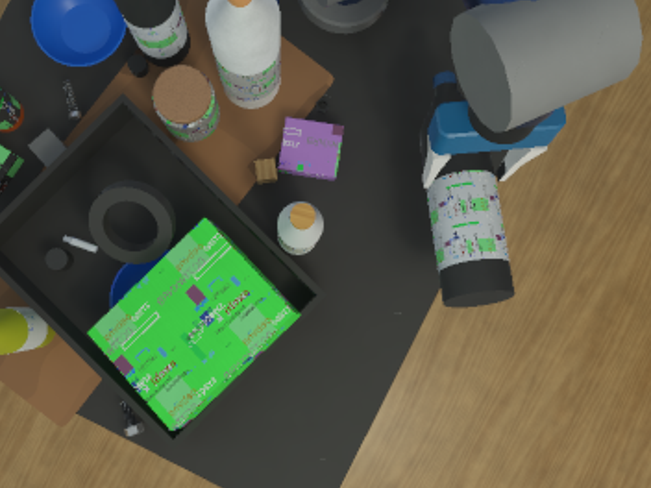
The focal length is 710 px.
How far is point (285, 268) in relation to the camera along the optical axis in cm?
105.0

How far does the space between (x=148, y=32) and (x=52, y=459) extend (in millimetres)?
1395

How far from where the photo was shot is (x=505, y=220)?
6.641ft

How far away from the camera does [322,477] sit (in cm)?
103.1

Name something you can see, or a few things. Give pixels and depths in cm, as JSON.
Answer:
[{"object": "bowl", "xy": [76, 19], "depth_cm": 106.0}, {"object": "bottle", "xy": [6, 331], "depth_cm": 85.8}]

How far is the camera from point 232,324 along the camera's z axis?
90.9 cm

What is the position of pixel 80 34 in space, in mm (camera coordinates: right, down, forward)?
(-367, -313, 1059)

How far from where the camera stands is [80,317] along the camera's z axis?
1024mm

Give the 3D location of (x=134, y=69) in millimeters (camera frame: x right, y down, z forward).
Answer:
(-281, -256, 1040)

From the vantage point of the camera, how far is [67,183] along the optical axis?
104.0 cm

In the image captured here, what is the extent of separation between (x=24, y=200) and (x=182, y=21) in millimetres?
330

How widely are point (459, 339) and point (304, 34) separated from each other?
1150 mm

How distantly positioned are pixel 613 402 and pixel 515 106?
1638mm

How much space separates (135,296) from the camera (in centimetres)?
93.0

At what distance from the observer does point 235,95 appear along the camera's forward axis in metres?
1.015
